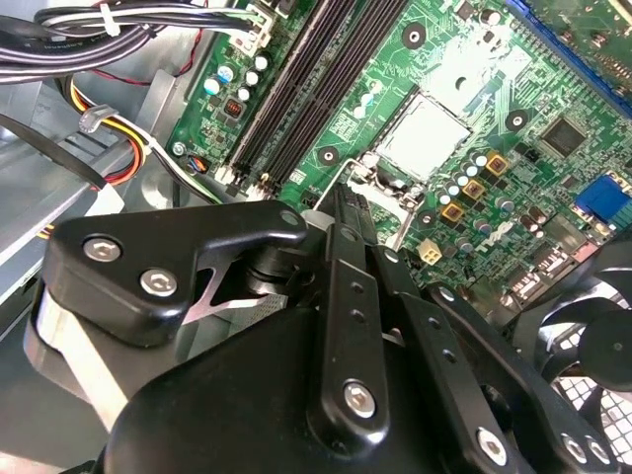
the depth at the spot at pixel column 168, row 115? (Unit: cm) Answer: about 22.2 centimetres
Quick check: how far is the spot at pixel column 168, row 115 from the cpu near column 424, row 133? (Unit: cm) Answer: about 14.5 centimetres
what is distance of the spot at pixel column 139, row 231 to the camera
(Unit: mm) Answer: about 82 millimetres
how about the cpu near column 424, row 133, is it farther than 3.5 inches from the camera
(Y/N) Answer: Y
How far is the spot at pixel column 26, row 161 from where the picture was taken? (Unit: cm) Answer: about 15.4 centimetres
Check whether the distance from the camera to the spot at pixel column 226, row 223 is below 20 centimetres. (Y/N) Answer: Y
